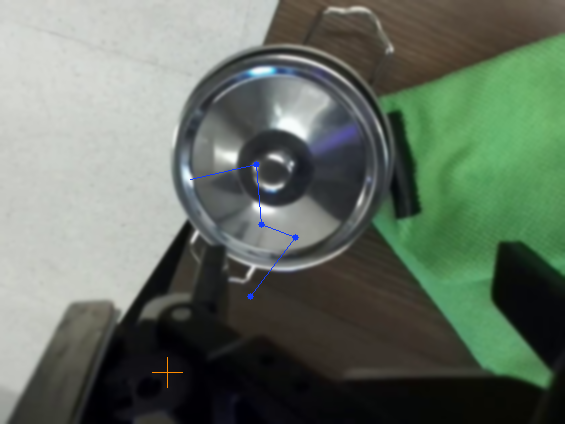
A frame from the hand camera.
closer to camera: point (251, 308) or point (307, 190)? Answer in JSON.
{"estimate": "point (307, 190)"}

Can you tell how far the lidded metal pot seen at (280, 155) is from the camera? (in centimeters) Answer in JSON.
{"estimate_cm": 21.8}

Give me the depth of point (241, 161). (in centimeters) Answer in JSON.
{"estimate_cm": 22.1}

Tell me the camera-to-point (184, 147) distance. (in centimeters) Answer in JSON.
{"estimate_cm": 22.3}

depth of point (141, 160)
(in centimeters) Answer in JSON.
{"estimate_cm": 109.8}

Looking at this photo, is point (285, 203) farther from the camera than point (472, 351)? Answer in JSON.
{"estimate": false}

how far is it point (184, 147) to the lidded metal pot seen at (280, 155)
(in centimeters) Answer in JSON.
{"estimate_cm": 4.4}

